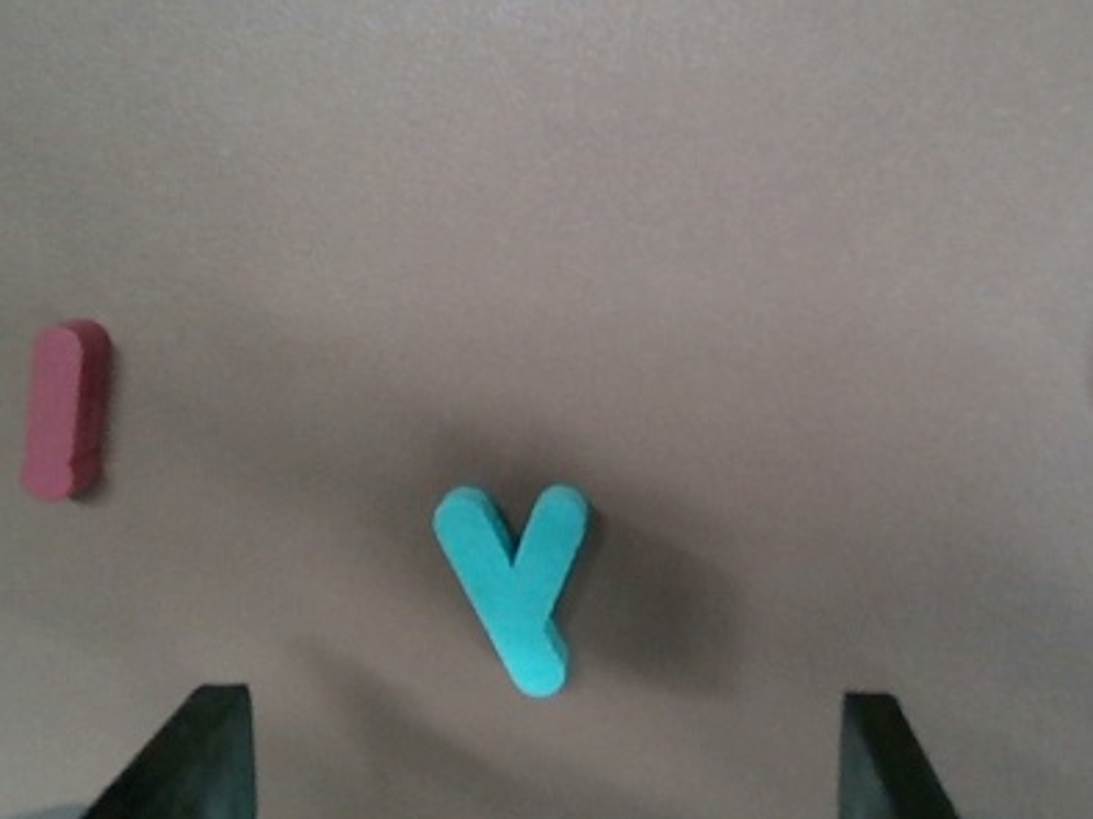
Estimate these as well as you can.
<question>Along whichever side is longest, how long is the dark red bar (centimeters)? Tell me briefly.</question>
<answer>The length of the dark red bar is about 3 centimeters.</answer>
